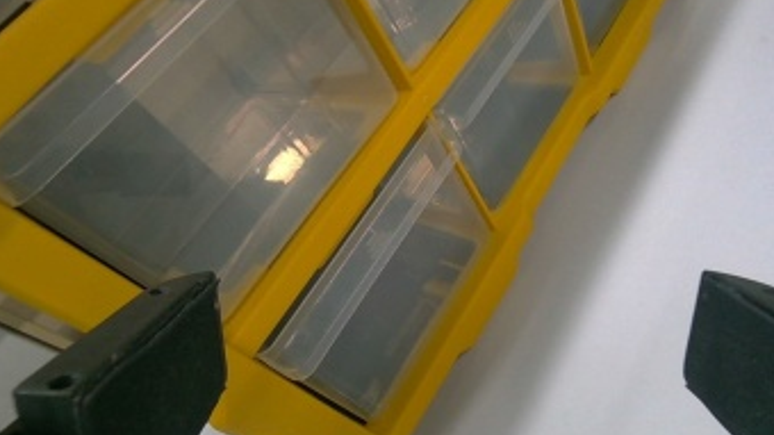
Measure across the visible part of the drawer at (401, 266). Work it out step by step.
Real size ≈ 11.2 cm
Edge pixels: (314, 389), (460, 185)
Size in the image = √((460 - 314)² + (389 - 185)²) = 251 px
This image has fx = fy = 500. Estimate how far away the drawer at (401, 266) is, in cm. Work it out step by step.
Distance from the camera = focal length × real size / size in the image = 500 × 11.2 / 251 = 22.3 cm
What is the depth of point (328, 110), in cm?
17.8
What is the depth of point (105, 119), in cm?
12.0
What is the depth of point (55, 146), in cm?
11.4
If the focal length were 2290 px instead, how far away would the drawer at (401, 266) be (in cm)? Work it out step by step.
Distance from the camera = focal length × real size / size in the image = 2290 × 11.2 / 251 = 102.2 cm
